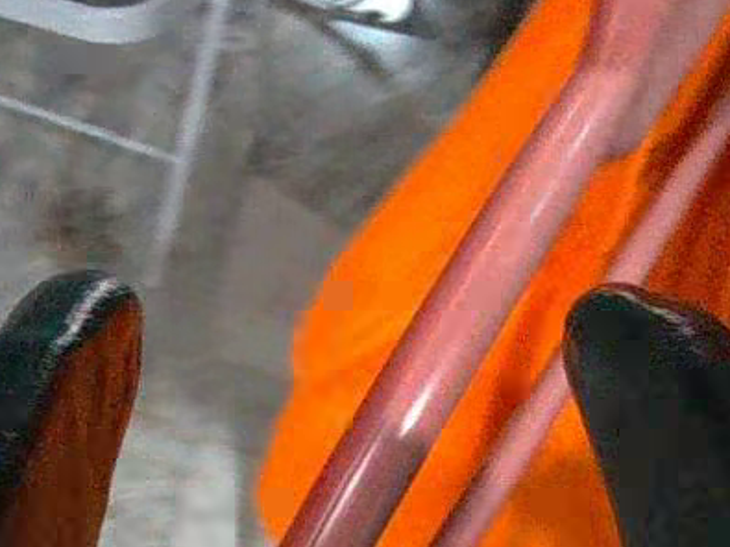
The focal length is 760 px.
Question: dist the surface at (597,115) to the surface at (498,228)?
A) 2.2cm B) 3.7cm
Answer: A

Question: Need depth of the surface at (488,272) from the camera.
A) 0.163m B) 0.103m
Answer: B

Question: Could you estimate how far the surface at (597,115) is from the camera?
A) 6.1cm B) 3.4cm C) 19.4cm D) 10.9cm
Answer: D

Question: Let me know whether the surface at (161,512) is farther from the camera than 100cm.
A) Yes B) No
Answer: B

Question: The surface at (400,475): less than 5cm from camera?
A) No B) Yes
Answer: A

